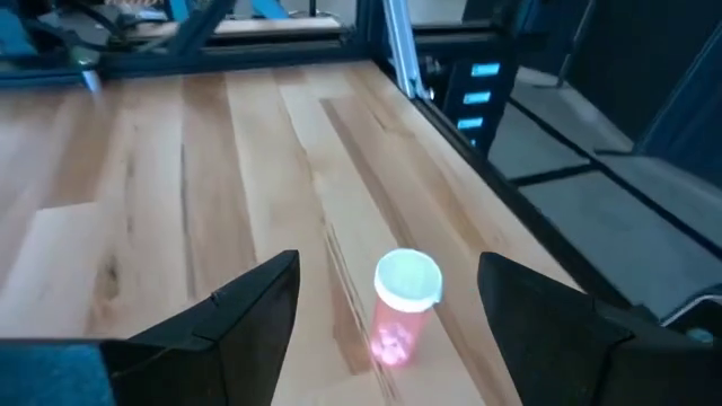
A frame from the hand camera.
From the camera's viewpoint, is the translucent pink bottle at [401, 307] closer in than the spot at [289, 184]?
Yes.
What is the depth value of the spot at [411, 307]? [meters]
0.139 m.
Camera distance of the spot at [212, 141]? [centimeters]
31.1 cm.
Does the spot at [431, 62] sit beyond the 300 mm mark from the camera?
Yes.
